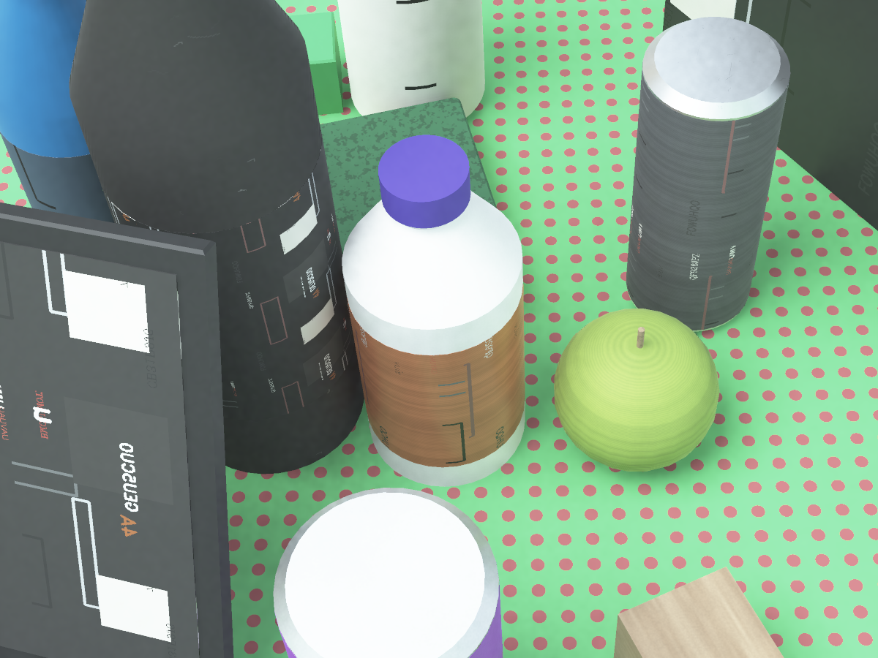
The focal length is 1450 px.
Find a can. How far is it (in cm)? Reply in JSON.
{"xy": [703, 167], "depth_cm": 53.1}
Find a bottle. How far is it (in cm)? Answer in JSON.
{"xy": [437, 318], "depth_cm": 49.2}
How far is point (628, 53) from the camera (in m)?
0.720
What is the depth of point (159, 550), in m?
0.477
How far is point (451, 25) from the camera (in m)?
0.641
